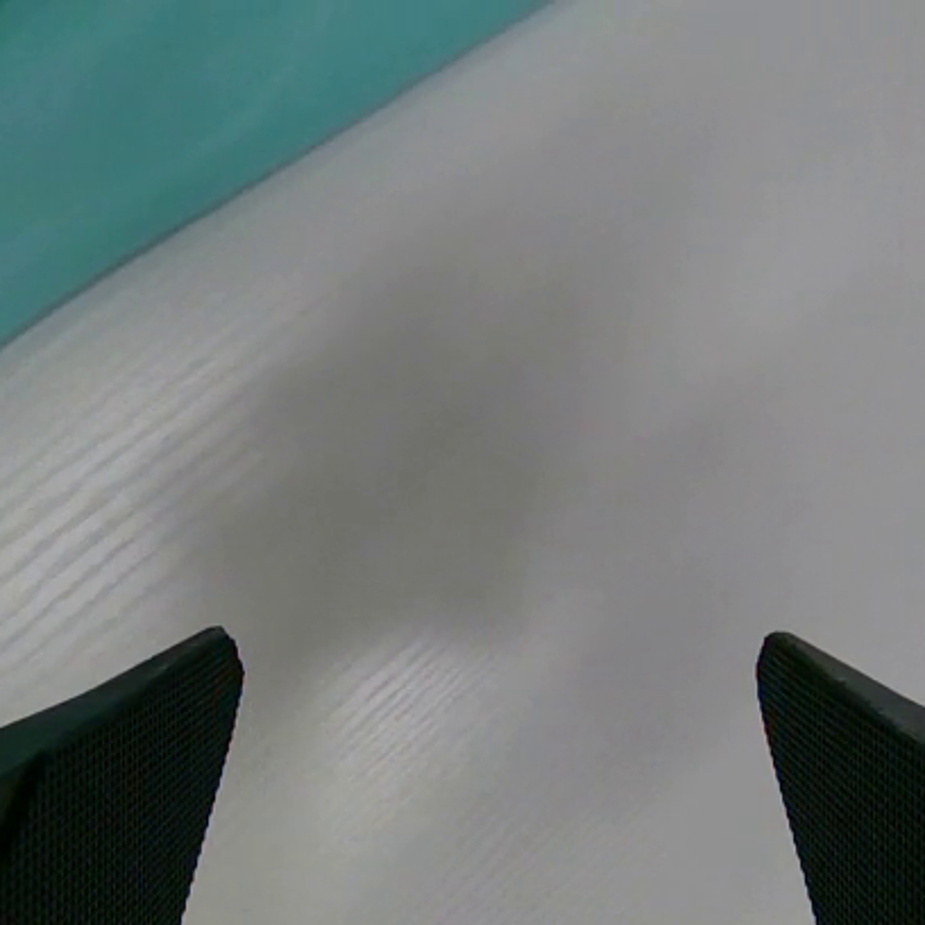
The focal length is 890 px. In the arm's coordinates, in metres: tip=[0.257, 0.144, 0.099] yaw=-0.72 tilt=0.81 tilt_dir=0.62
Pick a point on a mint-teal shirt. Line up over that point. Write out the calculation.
Mint-teal shirt: pixel (53, 182)
Going straight down, the gripper lands at: (422, 581)
Offset right in the image ≈ -0.083 m
Offset up in the image ≈ 0.092 m
Image right, in the arm's axes = (cos(yaw), sin(yaw)) = (cos(-0.72), sin(-0.72)) = (0.752, -0.659)
Image up, in the arm's axes = (-sin(yaw), cos(yaw)) = (0.659, 0.752)
Move = offset right × image right + offset up × image up = -0.083 × (0.752, -0.659) + 0.092 × (0.659, 0.752) = (-0.002, 0.124) m
New position = tip + move = (0.257, 0.144) + (-0.002, 0.124) = (0.255, 0.268) m
Distance to move = √((-0.002)² + 0.124²) = 0.124 m
Already lined up (within 0.02 m)? 0.124 ≥ 0.02, so no
